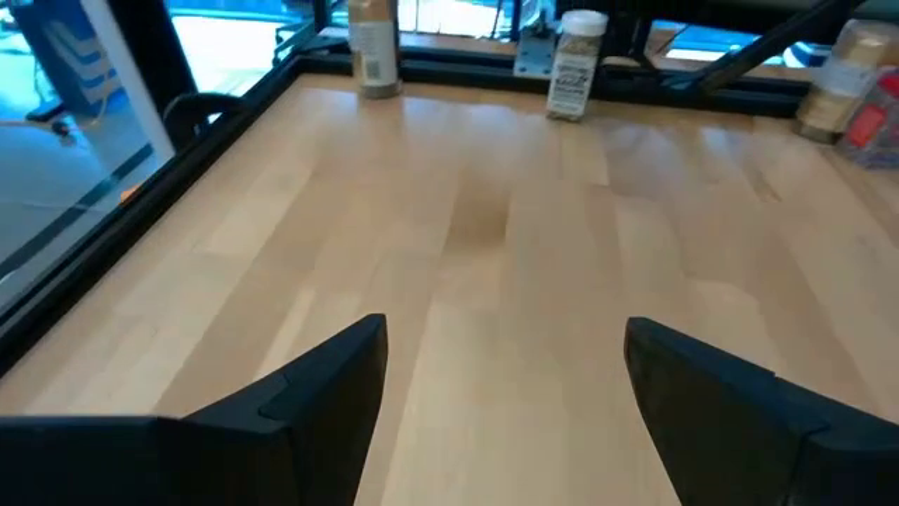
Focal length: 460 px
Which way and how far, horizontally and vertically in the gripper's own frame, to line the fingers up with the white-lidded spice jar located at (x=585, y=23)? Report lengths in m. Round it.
Right 0.12 m, up 0.12 m.
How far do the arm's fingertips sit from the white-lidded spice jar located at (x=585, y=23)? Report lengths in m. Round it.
Around 0.45 m.
